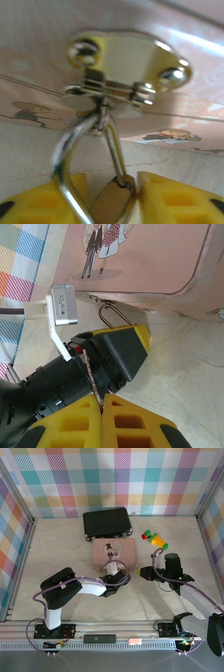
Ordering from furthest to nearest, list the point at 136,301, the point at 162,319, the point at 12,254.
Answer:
the point at 12,254 > the point at 162,319 > the point at 136,301

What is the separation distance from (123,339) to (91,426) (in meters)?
0.132

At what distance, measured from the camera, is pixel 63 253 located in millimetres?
285

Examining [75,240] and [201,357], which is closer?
[201,357]

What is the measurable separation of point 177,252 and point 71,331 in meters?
0.297

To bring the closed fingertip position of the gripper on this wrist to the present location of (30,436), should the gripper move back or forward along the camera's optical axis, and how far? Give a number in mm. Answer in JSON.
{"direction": "back", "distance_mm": 35}

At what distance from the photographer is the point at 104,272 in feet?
0.636

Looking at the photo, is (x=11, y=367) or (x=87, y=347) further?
(x=11, y=367)

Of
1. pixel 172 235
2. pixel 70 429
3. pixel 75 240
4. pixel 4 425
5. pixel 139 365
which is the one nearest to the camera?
pixel 70 429

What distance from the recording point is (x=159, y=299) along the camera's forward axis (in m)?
0.144

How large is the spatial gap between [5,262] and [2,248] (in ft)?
0.163

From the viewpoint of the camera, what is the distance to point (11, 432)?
0.119m

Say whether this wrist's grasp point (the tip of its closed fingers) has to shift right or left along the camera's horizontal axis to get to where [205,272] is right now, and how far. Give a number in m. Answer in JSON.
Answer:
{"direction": "right", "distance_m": 0.062}

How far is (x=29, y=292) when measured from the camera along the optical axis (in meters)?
0.726

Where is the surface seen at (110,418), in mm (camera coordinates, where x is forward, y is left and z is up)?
(68, 1, -31)

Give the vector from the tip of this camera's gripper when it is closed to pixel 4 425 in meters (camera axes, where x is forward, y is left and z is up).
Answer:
(0.017, 0.062, -0.021)

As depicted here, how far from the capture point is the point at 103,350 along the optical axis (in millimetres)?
184

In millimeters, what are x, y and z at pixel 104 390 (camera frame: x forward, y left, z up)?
(175, 7, -52)

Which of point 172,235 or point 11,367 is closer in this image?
point 172,235

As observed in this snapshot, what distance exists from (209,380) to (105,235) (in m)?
0.187

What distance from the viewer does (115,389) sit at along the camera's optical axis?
7.41 inches

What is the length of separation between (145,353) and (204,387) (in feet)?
0.211

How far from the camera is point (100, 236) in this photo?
213 mm

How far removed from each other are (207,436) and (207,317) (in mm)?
109

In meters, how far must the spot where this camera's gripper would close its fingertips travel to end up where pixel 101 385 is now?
0.083

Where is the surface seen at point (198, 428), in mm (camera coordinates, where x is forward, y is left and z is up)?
(180, -83, -88)

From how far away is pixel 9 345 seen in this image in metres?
0.716
